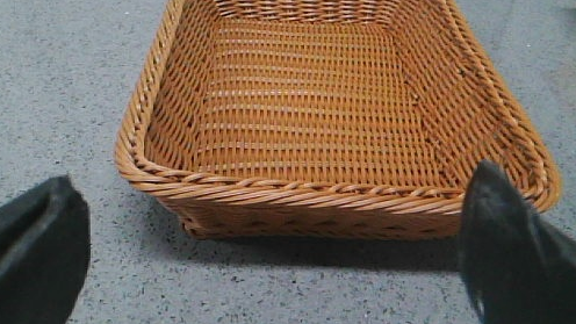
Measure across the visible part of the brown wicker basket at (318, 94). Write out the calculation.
Physical size: about 23.9 cm
Opposite edges: (134, 94), (511, 96)
Size in the image = sqrt((511 - 134)^2 + (96 - 94)^2) = 377 px
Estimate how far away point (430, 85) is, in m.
0.448
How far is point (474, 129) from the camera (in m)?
0.379
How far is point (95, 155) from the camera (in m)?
0.389
